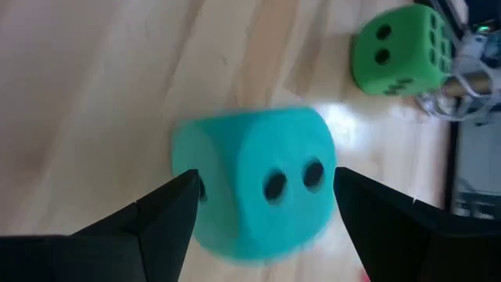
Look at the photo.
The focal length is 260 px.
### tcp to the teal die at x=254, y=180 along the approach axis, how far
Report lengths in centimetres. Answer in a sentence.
The along-axis distance from the fingertips to the teal die at x=254, y=180 works out to 1.4 centimetres.

